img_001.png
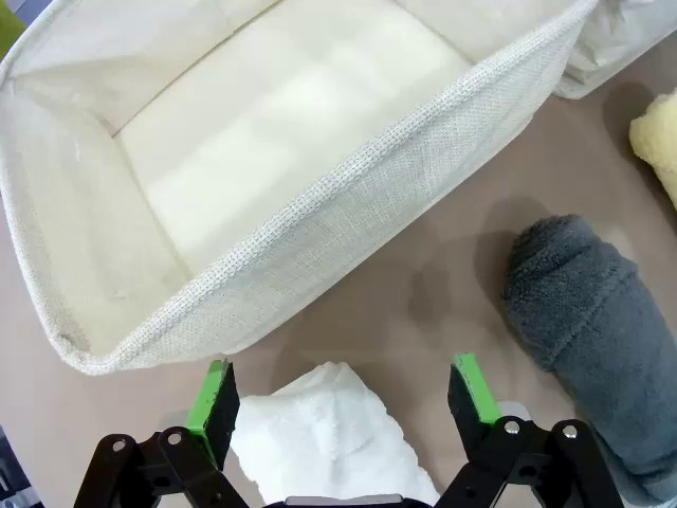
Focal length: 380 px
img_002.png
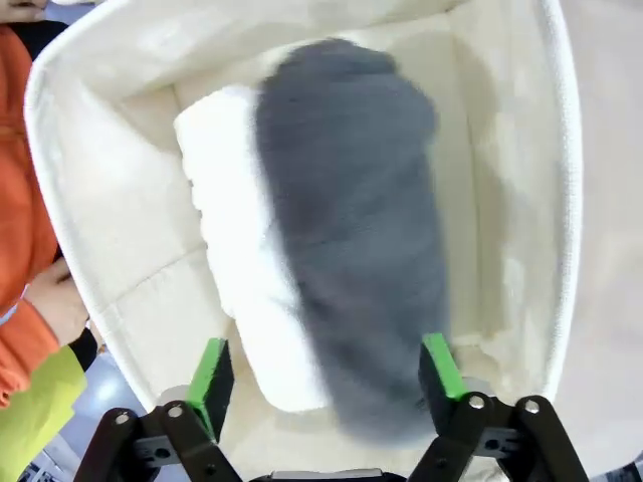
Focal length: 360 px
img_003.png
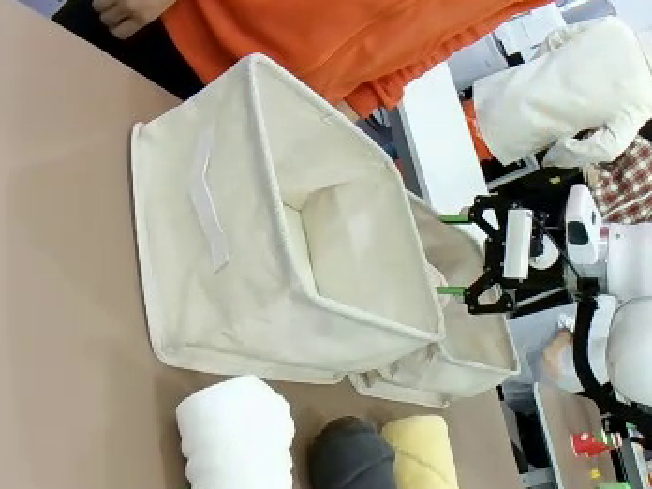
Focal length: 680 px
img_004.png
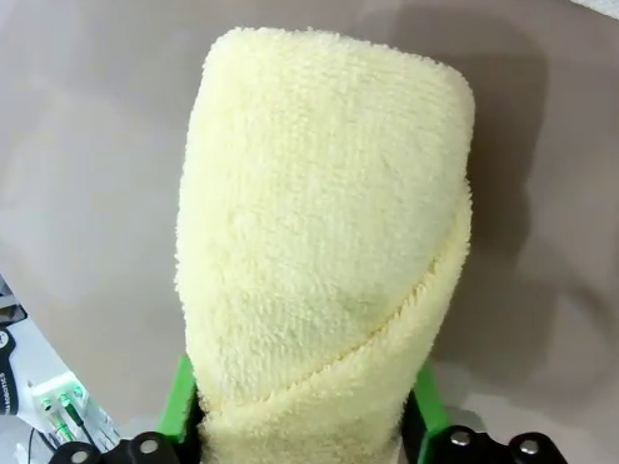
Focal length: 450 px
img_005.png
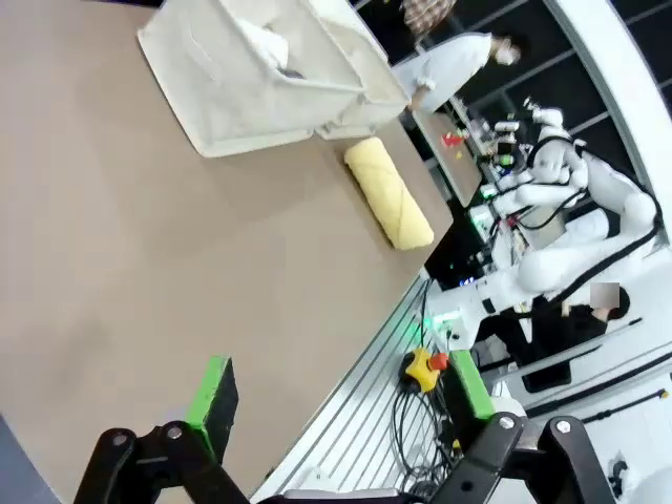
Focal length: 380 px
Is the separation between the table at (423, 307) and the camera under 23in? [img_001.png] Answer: Yes.
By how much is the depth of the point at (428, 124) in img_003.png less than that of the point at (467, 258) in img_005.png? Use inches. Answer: 16.3in.
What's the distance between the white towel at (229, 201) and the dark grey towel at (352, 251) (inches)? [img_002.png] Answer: ~2.9in.
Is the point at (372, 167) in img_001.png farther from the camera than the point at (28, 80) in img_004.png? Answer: No.
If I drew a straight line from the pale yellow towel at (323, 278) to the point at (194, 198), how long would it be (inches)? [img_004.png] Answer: ~1.5in.
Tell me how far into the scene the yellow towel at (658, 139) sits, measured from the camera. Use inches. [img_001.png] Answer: ~7.2in.
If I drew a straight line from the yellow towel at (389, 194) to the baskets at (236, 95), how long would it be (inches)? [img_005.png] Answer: ~14.6in.
